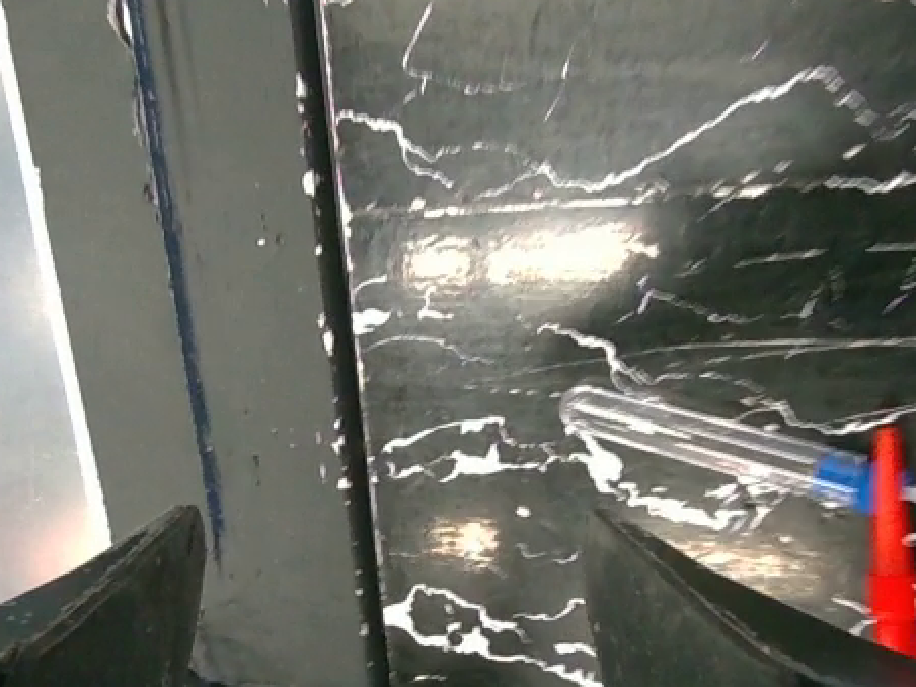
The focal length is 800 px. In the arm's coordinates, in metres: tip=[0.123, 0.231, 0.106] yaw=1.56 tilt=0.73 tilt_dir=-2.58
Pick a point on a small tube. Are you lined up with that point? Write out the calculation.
Small tube: at (736, 450)
Going straight down, the gripper lands at: (538, 403)
Offset right in the picture ≈ 0.055 m
Offset up in the picture ≈ -0.006 m
Picture right, in the arm's axes = (cos(yaw), sin(yaw)) = (cos(1.56), sin(1.56)) = (0.011, 1.000)
Picture up, in the arm's axes = (-sin(yaw), cos(yaw)) = (-1.000, 0.011)
Move = offset right × picture right + offset up × picture up = 0.055 × (0.011, 1.000) + (-0.006) × (-1.000, 0.011) = (0.007, 0.055) m
New position = tip + move = (0.123, 0.231) + (0.007, 0.055) = (0.130, 0.286) m
Length of the move = √(0.007² + 0.055²) = 0.055 m
Lined up (within 0.02 m)? 0.055 ≥ 0.02, so no
